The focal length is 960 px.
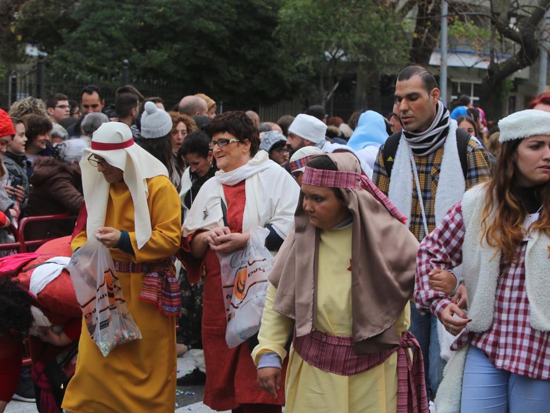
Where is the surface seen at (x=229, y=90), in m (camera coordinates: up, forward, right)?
(3.01, 24.97, -1.18)

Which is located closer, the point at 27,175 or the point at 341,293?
the point at 341,293

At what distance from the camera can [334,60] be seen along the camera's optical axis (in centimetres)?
2222

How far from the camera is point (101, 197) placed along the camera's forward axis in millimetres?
5485

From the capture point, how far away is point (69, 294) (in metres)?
5.81

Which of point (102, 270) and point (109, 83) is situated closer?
point (102, 270)

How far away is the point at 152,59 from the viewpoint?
75.6 ft

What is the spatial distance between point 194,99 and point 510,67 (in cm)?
1715

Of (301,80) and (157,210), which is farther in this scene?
(301,80)

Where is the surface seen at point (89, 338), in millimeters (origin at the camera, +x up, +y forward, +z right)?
(-761, 5552, -1072)

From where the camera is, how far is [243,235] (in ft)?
17.6

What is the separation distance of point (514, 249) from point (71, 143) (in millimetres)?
6139

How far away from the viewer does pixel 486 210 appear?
13.2ft

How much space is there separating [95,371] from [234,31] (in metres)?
20.2

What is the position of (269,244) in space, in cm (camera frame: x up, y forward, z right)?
(-21, 538, -3)

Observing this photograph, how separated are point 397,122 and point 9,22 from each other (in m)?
17.1

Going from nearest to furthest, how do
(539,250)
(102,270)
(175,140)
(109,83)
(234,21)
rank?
(539,250) < (102,270) < (175,140) < (109,83) < (234,21)

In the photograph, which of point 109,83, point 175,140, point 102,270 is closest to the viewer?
point 102,270

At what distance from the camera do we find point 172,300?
5474mm

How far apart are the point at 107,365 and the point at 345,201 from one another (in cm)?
213

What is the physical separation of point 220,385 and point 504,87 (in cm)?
3294

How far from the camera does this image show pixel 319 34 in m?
21.7

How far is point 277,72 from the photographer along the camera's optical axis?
81.3ft
